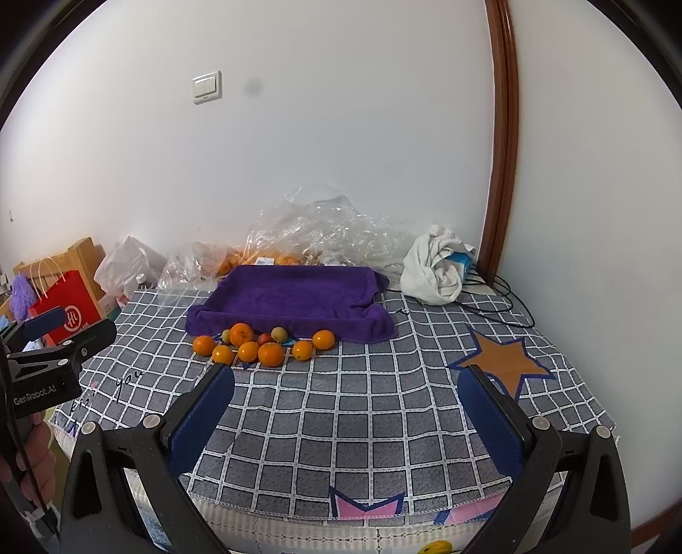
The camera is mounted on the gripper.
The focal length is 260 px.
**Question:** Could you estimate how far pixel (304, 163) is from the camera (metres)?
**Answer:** 0.622

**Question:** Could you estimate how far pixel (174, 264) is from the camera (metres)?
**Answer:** 0.579

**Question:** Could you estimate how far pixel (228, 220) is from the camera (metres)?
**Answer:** 0.696

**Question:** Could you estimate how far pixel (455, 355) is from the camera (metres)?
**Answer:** 0.394

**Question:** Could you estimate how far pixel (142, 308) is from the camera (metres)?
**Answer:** 0.497

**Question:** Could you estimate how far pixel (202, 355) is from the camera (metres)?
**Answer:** 0.383

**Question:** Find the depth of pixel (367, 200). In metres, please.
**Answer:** 0.676

